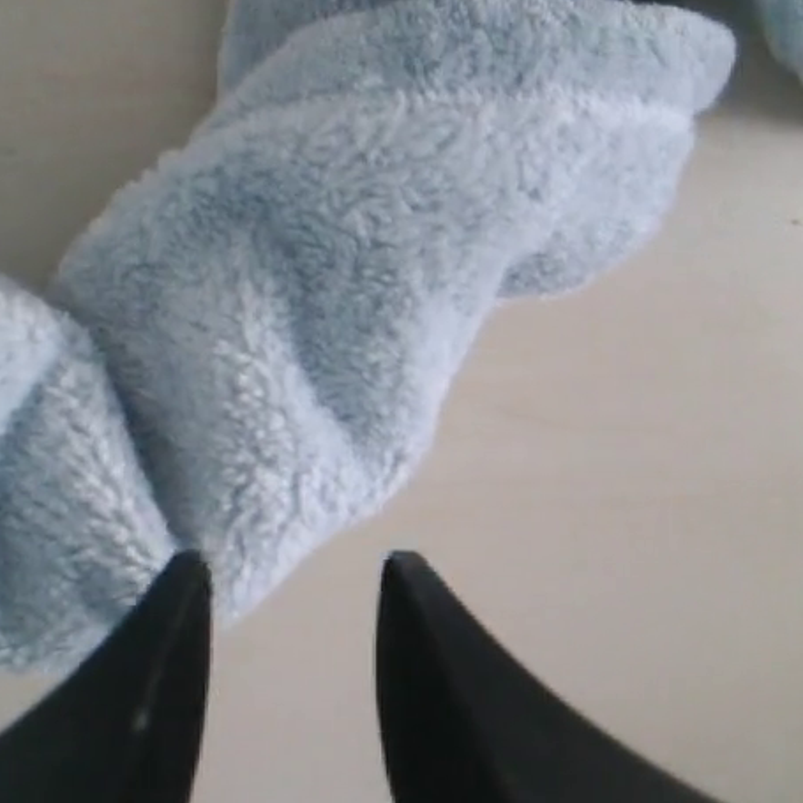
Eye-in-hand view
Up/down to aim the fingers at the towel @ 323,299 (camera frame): up
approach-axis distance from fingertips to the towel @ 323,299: 0.050 metres
